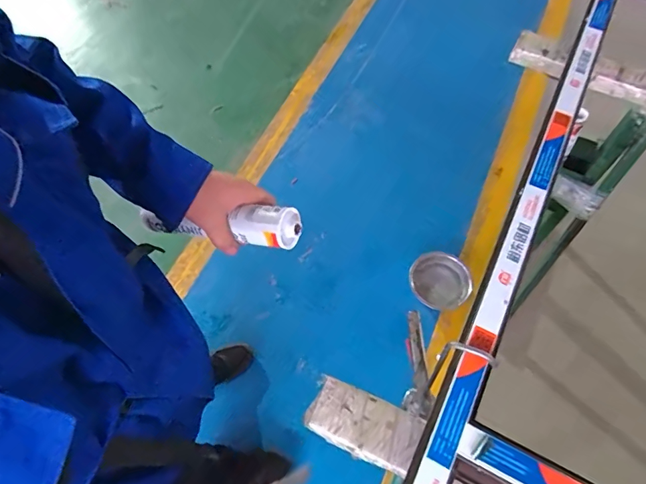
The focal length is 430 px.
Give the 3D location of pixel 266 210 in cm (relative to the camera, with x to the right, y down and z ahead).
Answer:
(-6.6, -3.6, 50.1)

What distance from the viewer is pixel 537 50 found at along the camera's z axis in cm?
84.2

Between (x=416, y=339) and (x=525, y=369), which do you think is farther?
(x=525, y=369)

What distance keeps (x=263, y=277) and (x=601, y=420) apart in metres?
1.11

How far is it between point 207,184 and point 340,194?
153.2 cm

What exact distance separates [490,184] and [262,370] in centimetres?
116.6

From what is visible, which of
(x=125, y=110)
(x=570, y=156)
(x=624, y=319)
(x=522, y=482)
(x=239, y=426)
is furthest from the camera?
(x=624, y=319)

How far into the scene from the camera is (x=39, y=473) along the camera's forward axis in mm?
205

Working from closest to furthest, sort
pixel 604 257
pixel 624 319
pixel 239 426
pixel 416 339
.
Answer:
pixel 416 339 < pixel 239 426 < pixel 624 319 < pixel 604 257

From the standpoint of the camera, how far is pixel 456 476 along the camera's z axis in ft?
1.59

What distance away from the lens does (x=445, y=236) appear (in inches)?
67.74

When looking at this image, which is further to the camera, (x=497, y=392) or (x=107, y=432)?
(x=497, y=392)

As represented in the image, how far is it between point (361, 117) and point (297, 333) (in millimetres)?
1120

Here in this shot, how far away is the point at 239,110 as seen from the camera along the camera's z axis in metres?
2.04

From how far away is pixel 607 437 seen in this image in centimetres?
122.1

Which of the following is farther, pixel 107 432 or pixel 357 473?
pixel 357 473

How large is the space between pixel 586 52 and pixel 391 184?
118.3cm

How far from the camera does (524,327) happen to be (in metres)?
1.43

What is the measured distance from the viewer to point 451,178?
5.774 ft

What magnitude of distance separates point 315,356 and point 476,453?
0.99m

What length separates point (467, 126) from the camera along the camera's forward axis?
175.3 centimetres

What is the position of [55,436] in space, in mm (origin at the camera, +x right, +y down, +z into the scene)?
(-129, 93, 206)

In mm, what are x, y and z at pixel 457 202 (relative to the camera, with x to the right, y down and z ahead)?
(537, -157, 1723)
